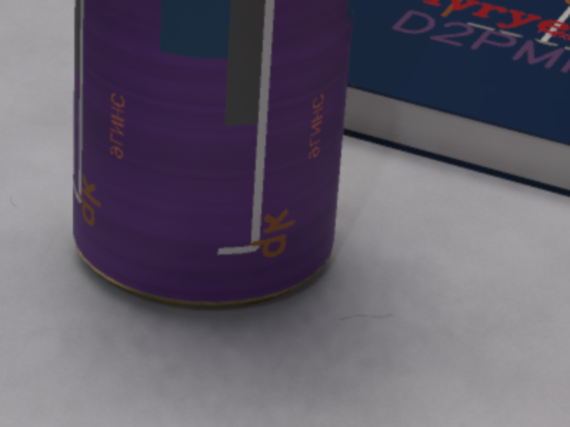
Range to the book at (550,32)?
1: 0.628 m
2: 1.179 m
1
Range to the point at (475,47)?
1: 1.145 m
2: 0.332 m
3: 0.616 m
3
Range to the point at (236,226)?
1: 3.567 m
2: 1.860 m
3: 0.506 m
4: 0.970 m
3
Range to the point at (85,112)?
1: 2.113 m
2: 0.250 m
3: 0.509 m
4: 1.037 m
3
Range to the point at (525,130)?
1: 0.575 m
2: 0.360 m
1
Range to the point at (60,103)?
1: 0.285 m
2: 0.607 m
2
